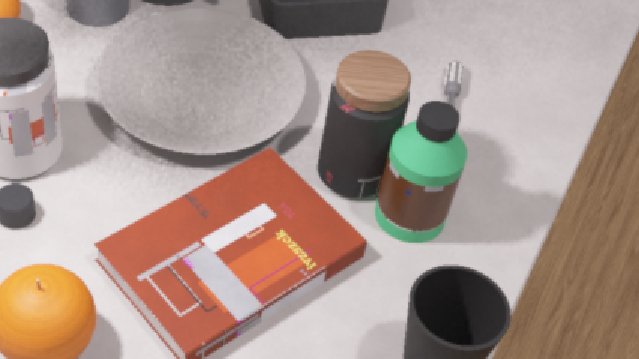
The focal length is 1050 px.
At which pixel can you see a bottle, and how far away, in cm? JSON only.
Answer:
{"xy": [422, 174], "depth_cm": 78.6}

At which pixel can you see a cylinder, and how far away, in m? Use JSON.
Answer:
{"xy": [15, 206], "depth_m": 0.793}

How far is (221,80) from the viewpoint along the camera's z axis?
0.94 metres

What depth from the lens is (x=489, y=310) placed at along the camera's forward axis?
2.413 ft

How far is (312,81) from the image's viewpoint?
3.132ft

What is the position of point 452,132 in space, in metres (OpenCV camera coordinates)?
(0.095, -0.034, 0.776)

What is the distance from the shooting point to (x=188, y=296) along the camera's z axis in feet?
2.50

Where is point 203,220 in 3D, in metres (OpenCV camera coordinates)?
(-0.090, 0.031, 0.810)

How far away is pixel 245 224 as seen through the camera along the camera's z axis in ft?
2.66

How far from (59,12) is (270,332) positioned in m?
0.40

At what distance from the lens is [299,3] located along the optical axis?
37.79 inches

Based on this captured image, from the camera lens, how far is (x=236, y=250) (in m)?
0.80

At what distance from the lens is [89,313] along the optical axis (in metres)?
0.71
